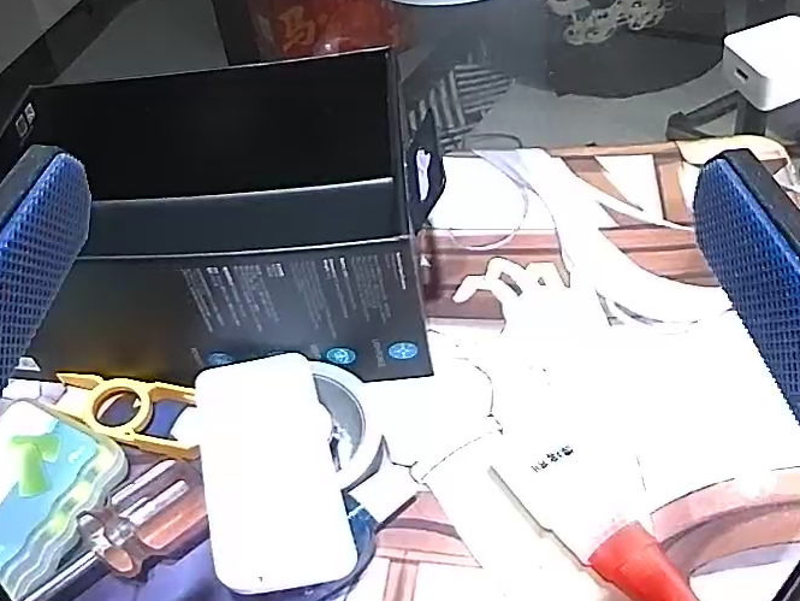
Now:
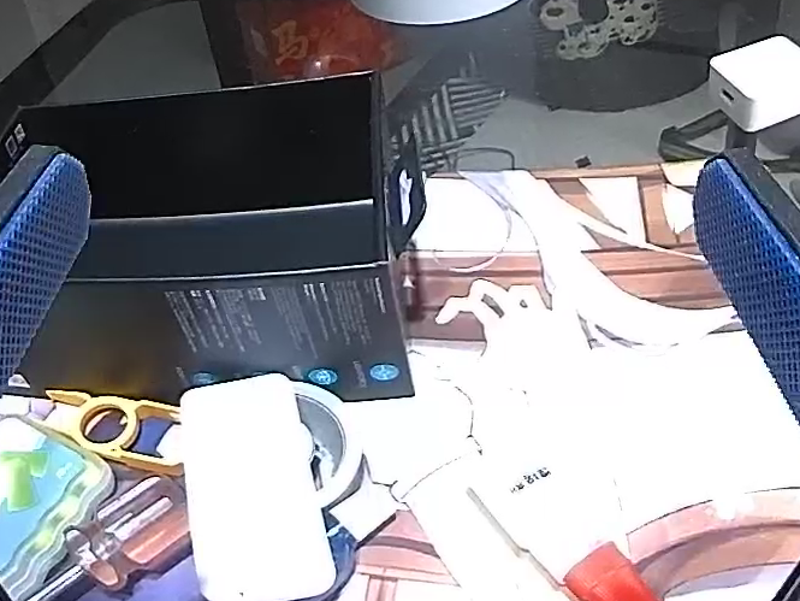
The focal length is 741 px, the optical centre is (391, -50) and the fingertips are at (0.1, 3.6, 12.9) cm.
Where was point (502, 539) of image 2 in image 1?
[525, 519]
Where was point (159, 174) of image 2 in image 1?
[171, 154]
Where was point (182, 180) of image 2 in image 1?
[194, 159]
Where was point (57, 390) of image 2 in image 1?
[68, 373]
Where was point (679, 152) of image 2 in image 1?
[687, 136]
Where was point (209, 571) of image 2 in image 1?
[222, 556]
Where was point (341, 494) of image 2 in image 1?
[360, 475]
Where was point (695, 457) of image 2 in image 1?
[716, 435]
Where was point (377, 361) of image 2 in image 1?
[396, 340]
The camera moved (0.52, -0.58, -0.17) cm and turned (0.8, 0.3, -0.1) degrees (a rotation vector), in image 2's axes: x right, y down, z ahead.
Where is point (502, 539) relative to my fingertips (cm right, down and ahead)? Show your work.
Same point in image 1: (525, 519)
Lens distortion: too large to triangulate
Estimated depth ≈ 17.2 cm
Right of the camera ≈ 3.4 cm
Down from the camera ≈ 18.1 cm
Offset = (right, down, depth) - fingertips = (3.4, 18.1, 17.2) - (0.1, 3.6, 12.9) = (3.3, 14.5, 4.3) cm
Would the fingertips close on that exact spot? no
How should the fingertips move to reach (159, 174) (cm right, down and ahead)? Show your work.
Same point in image 1: (171, 154)
Lens distortion: too large to triangulate
Estimated depth ≈ 32.7 cm
Right of the camera ≈ -11.0 cm
Down from the camera ≈ 10.6 cm
Offset = (right, down, depth) - fingertips = (-11.0, 10.6, 32.7) - (0.1, 3.6, 12.9) = (-11.1, 7.0, 19.8) cm
Would the fingertips close on that exact spot? no
